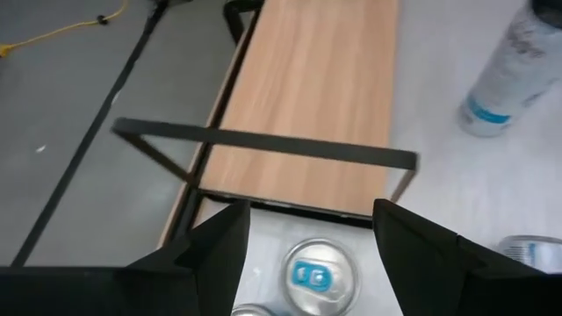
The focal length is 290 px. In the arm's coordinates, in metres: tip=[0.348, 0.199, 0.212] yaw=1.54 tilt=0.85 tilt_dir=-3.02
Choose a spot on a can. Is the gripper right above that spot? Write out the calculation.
Can: at (318, 274)
Where the gripper would land: (321, 250)
Offset right in the image ≈ -0.003 m
Offset up in the image ≈ -0.014 m
Image right, in the arm's axes = (cos(yaw), sin(yaw)) = (cos(1.54), sin(1.54)) = (0.031, 1.000)
Image up, in the arm's axes = (-sin(yaw), cos(yaw)) = (-1.000, 0.031)
Move = offset right × image right + offset up × image up = -0.003 × (0.031, 1.000) + (-0.014) × (-1.000, 0.031) = (0.014, -0.003) m
Goal = tip + move = (0.348, 0.199) + (0.014, -0.003) = (0.362, 0.196) m
Distance to move = √(0.014² + (-0.003)²) = 0.014 m
Lined up (within 0.02 m)? 0.014 < 0.02, so yes
